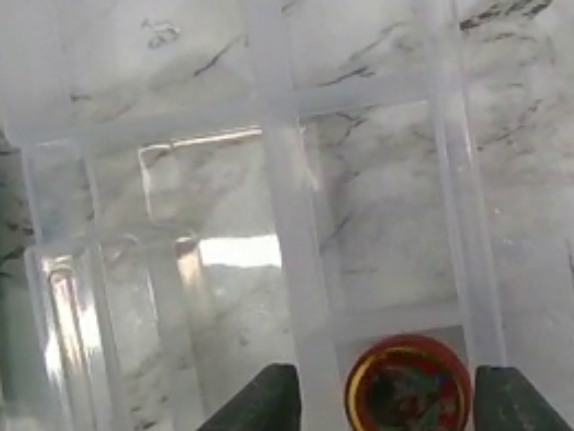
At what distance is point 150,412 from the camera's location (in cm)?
19.5

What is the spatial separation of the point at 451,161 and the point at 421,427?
0.055 meters

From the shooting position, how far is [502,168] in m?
0.177

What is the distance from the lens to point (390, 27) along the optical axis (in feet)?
0.597

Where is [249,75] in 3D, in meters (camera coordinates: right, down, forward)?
(-0.007, -0.029, 0.189)

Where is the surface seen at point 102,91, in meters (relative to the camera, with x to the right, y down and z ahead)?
(-0.039, -0.026, 0.196)

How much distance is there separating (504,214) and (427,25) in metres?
0.042

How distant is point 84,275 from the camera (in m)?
0.198

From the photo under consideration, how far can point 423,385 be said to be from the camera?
170 millimetres

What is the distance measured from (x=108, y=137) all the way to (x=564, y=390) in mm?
111

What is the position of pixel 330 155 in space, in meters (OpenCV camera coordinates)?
(0.010, -0.013, 0.185)

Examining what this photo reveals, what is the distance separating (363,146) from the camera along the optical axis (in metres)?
0.183

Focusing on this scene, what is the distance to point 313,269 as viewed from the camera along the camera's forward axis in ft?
0.611

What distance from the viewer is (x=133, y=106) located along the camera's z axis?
0.194m

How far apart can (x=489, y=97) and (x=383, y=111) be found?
22 mm

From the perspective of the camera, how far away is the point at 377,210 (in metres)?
0.183

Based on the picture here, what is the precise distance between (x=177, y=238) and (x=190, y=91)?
0.103ft

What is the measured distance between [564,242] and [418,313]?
0.034 meters
